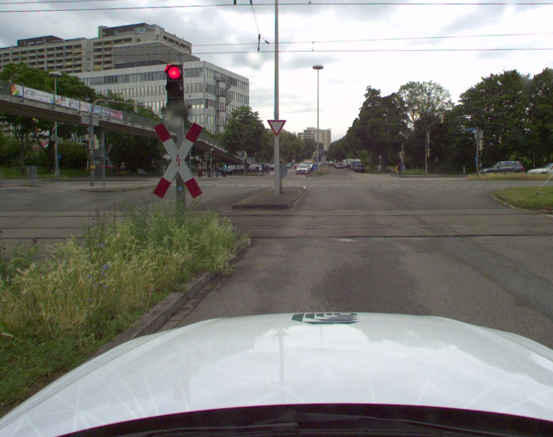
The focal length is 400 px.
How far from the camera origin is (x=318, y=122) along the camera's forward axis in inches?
2027

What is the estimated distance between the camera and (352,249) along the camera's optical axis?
23.2ft

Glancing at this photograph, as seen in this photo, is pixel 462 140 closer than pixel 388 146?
Yes

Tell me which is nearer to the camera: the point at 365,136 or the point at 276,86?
the point at 276,86

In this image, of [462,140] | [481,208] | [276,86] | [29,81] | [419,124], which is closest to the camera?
[481,208]

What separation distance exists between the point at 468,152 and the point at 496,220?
5504 centimetres

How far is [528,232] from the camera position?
816cm

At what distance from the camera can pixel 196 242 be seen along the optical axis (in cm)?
653

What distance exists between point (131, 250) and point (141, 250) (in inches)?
4.4

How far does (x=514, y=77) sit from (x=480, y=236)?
2080 inches

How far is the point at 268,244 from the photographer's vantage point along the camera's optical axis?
765cm

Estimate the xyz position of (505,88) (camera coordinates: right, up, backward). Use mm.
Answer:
(30650, 16921, -48331)

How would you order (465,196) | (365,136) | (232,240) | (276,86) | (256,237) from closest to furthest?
(232,240) < (256,237) < (465,196) < (276,86) < (365,136)

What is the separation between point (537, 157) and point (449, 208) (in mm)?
50667

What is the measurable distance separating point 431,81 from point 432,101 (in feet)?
15.7

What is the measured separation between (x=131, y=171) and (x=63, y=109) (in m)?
32.1

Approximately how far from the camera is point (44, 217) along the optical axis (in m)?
12.7

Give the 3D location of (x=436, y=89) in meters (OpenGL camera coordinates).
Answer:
(27.59, 21.53, -63.45)

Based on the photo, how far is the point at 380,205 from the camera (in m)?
13.9

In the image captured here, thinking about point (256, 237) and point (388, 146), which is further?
point (388, 146)

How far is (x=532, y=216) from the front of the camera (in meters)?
10.4

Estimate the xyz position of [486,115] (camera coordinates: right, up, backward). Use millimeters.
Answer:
(27071, 12895, -47315)

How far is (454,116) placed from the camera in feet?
179
